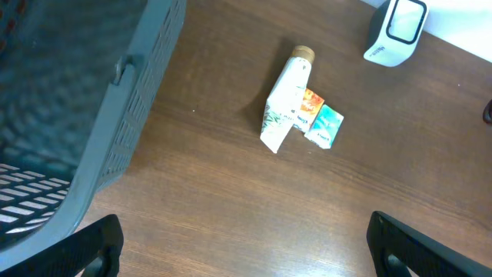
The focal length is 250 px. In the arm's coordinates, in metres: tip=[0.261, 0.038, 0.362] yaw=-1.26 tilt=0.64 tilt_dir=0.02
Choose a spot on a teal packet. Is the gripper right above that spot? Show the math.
Teal packet: at (321, 133)
Where the gripper would land: (203, 187)
Error right in the image: about 0.222 m
Error up in the image: about 0.104 m
Image right, in the arm's axes = (cos(yaw), sin(yaw)) = (cos(-1.26), sin(-1.26)) = (0.306, -0.952)
Image up, in the arm's axes = (-sin(yaw), cos(yaw)) = (0.952, 0.306)
Move = error right * image right + error up * image up = 0.222 * (0.306, -0.952) + 0.104 * (0.952, 0.306) = (0.167, -0.180) m
Target = tip + move = (0.261, 0.038) + (0.167, -0.180) = (0.428, -0.142) m
Distance to move = sqrt(0.167^2 + (-0.180)^2) = 0.246 m
Lined up (within 0.02 m)? 0.246 >= 0.02, so no
